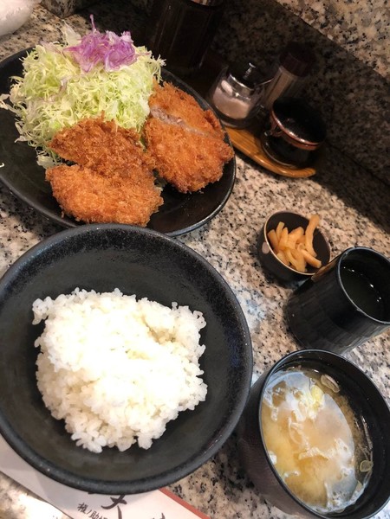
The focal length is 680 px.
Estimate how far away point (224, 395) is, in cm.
45.3
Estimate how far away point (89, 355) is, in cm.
44.4
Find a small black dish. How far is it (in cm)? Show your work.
Pixel: (275, 259)
Edges: (264, 224), (315, 271)
Span in pixels = √((315 - 264)² + (271 - 224)²) = 69 px
Physical span ≈ 5.9 cm
Depth = focal length × physical span / span in pixels = 680 × 5.9 / 69 = 58.1 cm
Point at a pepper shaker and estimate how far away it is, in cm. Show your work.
Pixel: (289, 73)
Edges: (265, 108), (306, 46)
Span in pixels = √((306 - 265)² + (108 - 46)²) = 74 px
Physical span ≈ 7.1 cm
Depth = focal length × physical span / span in pixels = 680 × 7.1 / 74 = 65.2 cm
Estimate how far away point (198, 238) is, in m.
0.581
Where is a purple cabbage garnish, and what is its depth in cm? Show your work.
Pixel: (104, 50)
Edges: (65, 49), (135, 49)
Span in pixels = 135 - 65 = 70 px
Physical span ≈ 5.9 cm
Depth = focal length × physical span / span in pixels = 680 × 5.9 / 70 = 57.3 cm
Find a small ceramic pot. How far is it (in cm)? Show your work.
Pixel: (293, 132)
Edges: (290, 166), (295, 98)
Span in pixels = √((295 - 290)² + (166 - 98)²) = 68 px
Physical span ≈ 6.6 cm
Depth = focal length × physical span / span in pixels = 680 × 6.6 / 68 = 66.0 cm
